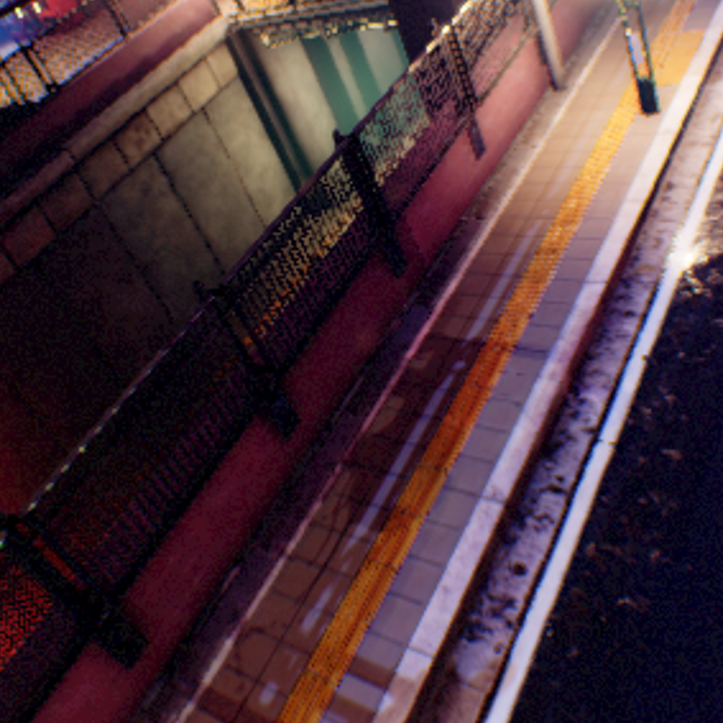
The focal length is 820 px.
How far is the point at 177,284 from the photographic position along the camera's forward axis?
20222 mm

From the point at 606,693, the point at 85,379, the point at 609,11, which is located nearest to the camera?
the point at 606,693

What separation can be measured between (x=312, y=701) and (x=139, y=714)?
1496mm

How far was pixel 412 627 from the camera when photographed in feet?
21.7

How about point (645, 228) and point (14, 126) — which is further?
point (14, 126)

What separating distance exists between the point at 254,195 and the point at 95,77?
561cm

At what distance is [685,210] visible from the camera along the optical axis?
9125 mm

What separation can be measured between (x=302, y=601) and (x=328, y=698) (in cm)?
87

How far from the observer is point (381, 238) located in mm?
8480

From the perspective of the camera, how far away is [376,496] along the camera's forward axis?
761 centimetres

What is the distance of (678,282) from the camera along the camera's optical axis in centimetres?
841

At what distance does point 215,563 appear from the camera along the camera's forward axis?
7439mm

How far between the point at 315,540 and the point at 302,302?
2340 mm

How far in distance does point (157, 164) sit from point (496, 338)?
1322 centimetres

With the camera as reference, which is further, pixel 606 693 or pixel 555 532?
pixel 555 532

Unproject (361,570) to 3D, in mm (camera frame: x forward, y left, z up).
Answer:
(7112, 16, -1684)

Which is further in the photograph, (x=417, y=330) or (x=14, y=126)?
(x=14, y=126)

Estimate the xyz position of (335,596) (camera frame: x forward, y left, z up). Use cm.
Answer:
(704, 23, -187)

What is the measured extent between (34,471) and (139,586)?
1227 centimetres

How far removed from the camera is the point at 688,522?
6621 millimetres

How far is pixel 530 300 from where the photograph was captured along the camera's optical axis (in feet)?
28.5

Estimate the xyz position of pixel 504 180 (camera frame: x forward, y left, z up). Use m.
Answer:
(10.42, -1.84, 2.40)

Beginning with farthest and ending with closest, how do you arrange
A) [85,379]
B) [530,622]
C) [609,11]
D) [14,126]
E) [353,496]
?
1. [85,379]
2. [14,126]
3. [609,11]
4. [353,496]
5. [530,622]
